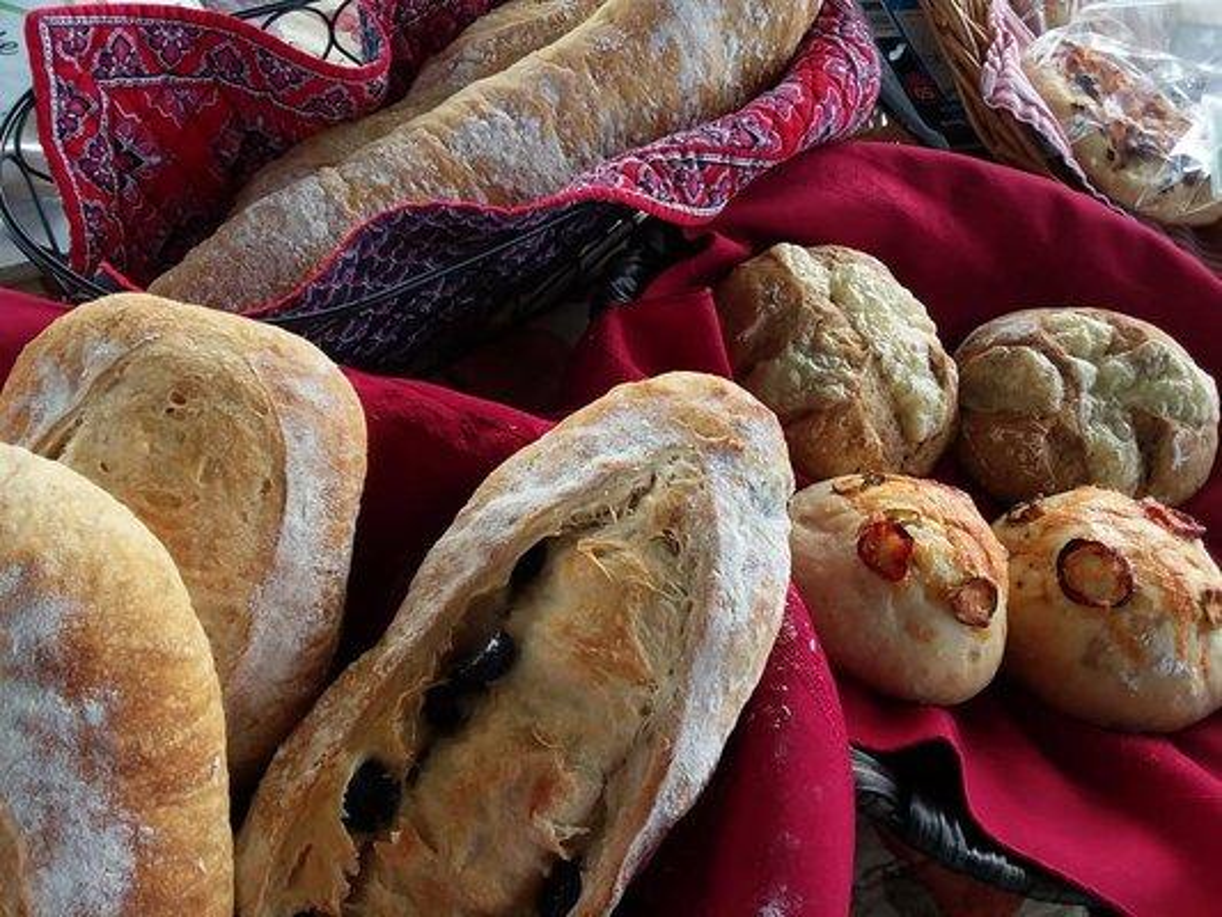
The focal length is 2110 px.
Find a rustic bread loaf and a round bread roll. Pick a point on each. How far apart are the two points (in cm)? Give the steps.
Rustic bread loaf: pixel (840, 361), depth ≈ 76.6 cm
Round bread roll: pixel (1083, 406), depth ≈ 79.4 cm
Offset across the image ≈ 9.6 cm
Depth offset = 79.4 - 76.6 = 2.8 cm
Distance = √(offset across the image² + depth offset²) = √(9.6² + 2.8²) = 10.0 cm
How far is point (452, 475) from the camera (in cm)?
64.5
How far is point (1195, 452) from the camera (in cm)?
80.1
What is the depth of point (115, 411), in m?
0.589
